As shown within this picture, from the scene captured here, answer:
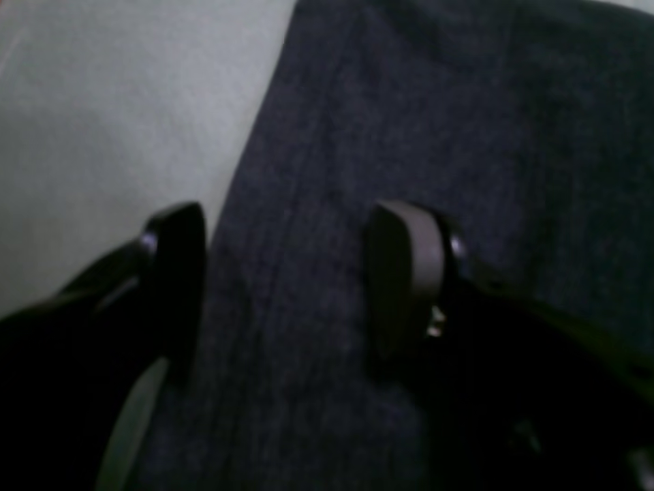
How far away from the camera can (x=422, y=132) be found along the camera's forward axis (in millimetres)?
139

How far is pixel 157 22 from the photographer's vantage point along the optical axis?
0.164m

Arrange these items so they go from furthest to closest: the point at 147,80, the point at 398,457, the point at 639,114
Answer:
the point at 147,80, the point at 639,114, the point at 398,457

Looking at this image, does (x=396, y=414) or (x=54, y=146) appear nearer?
(x=396, y=414)

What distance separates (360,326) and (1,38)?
8.84 inches

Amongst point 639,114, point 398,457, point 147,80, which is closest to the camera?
point 398,457

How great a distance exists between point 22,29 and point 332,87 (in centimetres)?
16.4

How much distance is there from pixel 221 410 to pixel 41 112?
15.2 cm

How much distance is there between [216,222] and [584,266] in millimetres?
118

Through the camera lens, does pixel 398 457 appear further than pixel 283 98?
No

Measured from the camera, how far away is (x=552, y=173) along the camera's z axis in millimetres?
129

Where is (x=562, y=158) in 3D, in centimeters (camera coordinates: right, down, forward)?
(7.8, -2.9, 13.1)

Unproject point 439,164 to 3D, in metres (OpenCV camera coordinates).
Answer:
(0.039, -0.028, 0.134)

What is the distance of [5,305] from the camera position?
0.410 ft

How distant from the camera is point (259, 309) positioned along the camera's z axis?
11.8 centimetres

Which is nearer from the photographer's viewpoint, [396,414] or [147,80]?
[396,414]

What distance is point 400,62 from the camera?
0.150 metres

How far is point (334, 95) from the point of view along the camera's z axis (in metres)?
0.146

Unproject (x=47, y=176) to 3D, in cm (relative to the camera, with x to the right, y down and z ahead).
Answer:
(-11.6, -2.8, 14.2)

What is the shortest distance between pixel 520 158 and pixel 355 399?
97 mm

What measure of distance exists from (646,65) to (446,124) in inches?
2.77

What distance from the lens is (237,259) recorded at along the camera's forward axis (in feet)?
0.411

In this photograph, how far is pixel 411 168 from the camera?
0.440ft
